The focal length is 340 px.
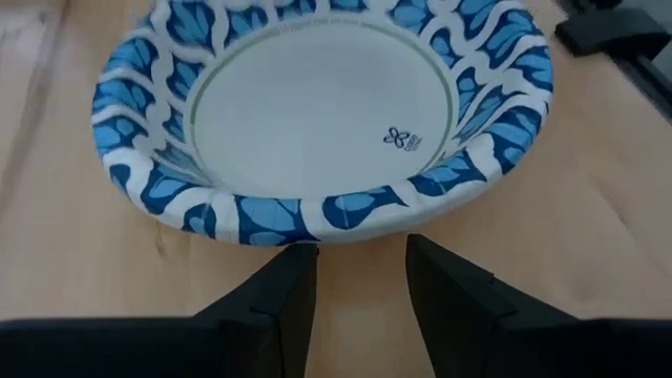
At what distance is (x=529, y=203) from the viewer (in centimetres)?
14.0

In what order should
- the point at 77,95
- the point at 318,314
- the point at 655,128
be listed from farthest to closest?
1. the point at 77,95
2. the point at 655,128
3. the point at 318,314

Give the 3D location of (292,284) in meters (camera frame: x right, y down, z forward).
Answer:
(-0.010, 0.019, 0.071)

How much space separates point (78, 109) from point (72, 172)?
41mm

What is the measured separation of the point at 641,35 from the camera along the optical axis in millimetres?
178

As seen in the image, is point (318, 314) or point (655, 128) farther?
point (655, 128)

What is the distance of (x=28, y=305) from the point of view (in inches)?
5.00

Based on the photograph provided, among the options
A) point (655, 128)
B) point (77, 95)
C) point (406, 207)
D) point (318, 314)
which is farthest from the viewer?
point (77, 95)

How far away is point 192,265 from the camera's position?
0.131 metres

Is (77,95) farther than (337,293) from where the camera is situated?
Yes

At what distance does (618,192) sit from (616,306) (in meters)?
0.050

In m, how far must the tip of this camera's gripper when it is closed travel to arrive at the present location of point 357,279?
0.024

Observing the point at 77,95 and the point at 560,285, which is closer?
the point at 560,285

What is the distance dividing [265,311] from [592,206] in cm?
14.3

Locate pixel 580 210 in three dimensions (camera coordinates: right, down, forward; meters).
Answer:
(0.100, 0.008, 0.139)

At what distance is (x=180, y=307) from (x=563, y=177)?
0.538 ft

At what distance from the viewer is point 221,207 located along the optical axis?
0.091 m

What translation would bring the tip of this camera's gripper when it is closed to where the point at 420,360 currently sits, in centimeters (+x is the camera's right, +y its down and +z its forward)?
(1.7, 3.8, 0.4)

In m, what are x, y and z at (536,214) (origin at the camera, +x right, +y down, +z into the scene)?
(0.081, 0.009, 0.138)

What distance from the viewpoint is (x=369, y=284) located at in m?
0.127

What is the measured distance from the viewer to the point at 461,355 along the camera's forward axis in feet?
0.234

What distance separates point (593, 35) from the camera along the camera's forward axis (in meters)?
0.179

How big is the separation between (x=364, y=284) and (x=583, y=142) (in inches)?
4.70

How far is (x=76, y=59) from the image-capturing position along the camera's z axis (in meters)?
0.195

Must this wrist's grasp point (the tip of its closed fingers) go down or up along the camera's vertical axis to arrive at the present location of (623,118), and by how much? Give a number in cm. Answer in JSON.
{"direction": "up", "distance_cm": 5.4}

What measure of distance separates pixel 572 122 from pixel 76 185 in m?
0.231

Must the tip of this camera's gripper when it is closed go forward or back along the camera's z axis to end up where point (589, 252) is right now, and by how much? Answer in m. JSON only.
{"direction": "forward", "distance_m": 0.020}
